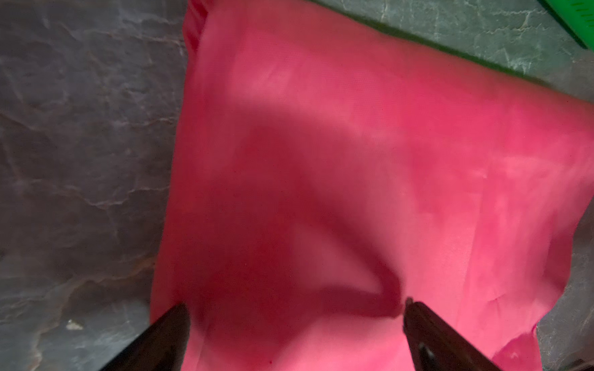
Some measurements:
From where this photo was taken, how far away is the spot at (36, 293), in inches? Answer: around 3.6 inches
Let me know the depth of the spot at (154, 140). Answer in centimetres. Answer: around 9.7 centimetres
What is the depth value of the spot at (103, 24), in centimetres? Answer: around 8.4 centimetres
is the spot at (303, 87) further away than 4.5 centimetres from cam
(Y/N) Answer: Y
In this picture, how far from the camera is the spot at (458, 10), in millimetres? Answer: around 139 millimetres
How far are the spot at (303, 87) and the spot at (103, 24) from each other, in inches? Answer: around 3.1 inches
